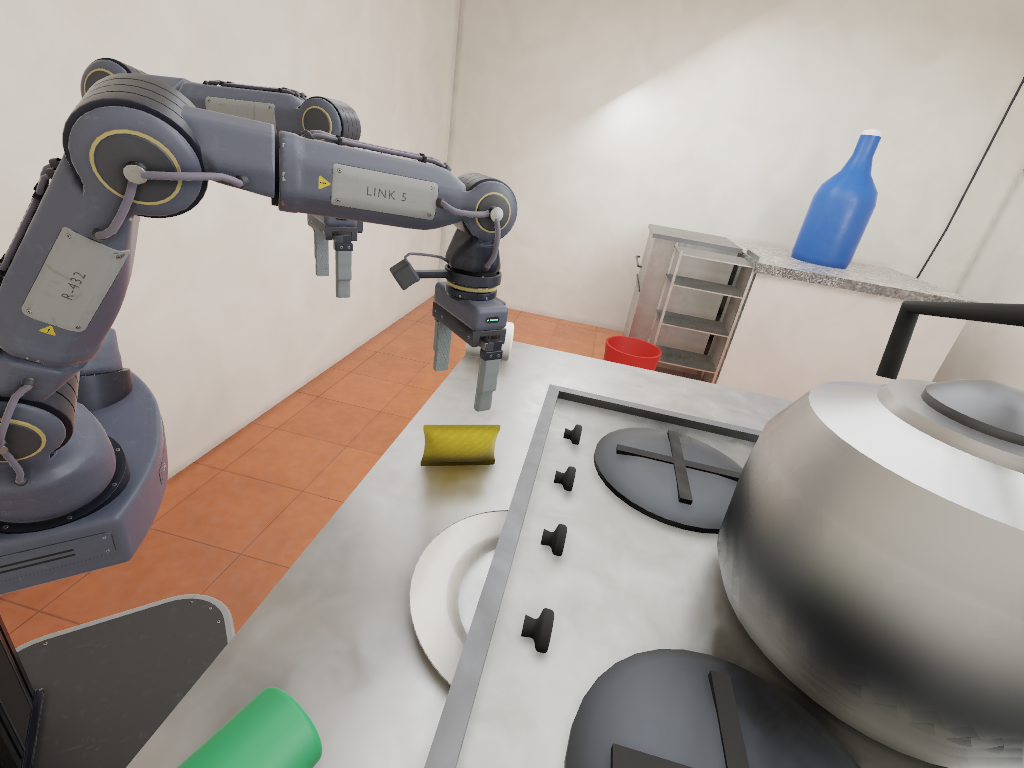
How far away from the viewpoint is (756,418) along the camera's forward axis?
3.330 feet

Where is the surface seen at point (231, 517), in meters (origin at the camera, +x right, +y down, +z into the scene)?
(-1.043, 0.496, 1.815)

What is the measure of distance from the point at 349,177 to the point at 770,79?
4232 mm

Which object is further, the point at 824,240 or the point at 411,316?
the point at 411,316

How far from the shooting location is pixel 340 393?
9.027 ft

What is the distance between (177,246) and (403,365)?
5.164 feet

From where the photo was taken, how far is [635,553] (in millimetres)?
561

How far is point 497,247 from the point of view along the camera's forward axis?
540 millimetres

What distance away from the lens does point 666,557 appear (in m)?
0.563

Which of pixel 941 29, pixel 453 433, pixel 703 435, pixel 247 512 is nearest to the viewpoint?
pixel 453 433

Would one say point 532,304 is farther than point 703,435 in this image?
Yes

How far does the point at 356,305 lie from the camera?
125.43 inches

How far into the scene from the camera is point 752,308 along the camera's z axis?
3164mm

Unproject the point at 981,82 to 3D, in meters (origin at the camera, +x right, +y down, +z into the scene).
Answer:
(3.212, -2.062, 3.340)

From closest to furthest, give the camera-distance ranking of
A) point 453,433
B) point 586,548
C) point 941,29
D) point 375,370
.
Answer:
point 586,548 → point 453,433 → point 375,370 → point 941,29

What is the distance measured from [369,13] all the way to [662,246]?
227.1 centimetres

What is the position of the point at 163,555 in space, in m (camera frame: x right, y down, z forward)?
(-1.159, 0.570, 1.623)

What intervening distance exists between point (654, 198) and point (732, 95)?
871 millimetres

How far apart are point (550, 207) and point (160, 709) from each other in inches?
159.12

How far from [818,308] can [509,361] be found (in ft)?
9.234

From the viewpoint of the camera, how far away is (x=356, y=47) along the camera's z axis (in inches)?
100.52

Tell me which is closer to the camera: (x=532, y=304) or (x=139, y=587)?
(x=139, y=587)

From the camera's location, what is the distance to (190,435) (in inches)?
79.07
